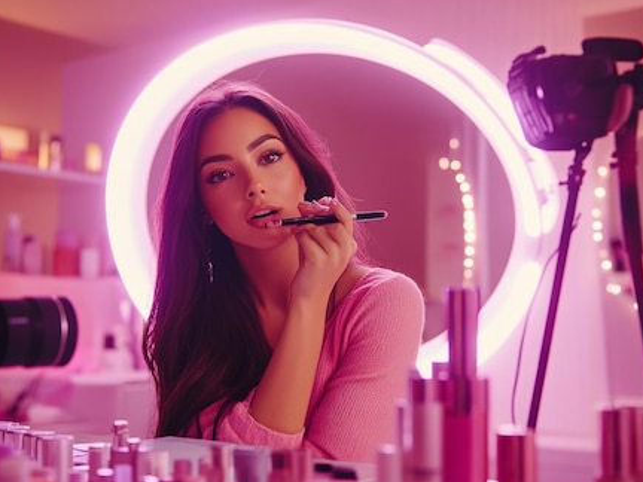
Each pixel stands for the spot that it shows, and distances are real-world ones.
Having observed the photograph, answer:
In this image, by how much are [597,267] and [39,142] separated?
1.68 meters

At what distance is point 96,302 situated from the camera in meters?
2.47

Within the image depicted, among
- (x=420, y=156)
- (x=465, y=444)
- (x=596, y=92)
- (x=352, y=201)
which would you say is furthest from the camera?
(x=420, y=156)

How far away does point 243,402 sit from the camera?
3.50ft

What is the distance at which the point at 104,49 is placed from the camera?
2.69 metres

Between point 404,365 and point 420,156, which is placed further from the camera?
point 420,156

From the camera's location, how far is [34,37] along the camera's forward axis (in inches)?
101

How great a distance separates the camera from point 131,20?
8.13ft

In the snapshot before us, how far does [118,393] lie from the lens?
2132mm

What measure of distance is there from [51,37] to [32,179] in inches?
16.8

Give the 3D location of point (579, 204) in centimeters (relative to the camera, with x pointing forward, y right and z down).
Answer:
(193, 55, -8)

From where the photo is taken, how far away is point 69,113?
2.76 meters

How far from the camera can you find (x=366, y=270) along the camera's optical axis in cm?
112

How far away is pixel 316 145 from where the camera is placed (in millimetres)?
1186

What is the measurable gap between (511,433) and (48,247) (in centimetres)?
229

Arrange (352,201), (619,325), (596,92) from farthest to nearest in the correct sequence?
(619,325) > (352,201) > (596,92)

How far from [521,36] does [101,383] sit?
4.11ft

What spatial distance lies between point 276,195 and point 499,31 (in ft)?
3.15

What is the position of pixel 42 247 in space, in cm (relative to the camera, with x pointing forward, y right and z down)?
(248, -78, 2)

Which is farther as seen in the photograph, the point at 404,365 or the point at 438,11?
the point at 438,11

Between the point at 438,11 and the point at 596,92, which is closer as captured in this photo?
the point at 596,92

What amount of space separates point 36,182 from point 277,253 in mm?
1624

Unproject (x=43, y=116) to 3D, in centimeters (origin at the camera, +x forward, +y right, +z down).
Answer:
(271, -85, -38)
